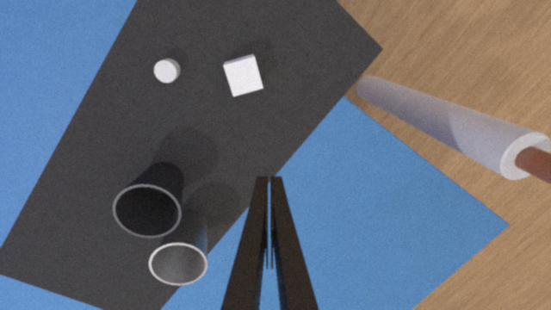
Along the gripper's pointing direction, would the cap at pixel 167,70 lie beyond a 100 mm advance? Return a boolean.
True
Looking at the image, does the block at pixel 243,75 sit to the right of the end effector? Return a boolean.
False
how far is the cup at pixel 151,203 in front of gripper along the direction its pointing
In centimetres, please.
20.8
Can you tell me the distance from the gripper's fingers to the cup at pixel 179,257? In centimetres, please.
35.2
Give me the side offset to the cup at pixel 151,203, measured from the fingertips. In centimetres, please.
17.6 left
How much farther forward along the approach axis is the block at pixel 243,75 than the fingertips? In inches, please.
9.0
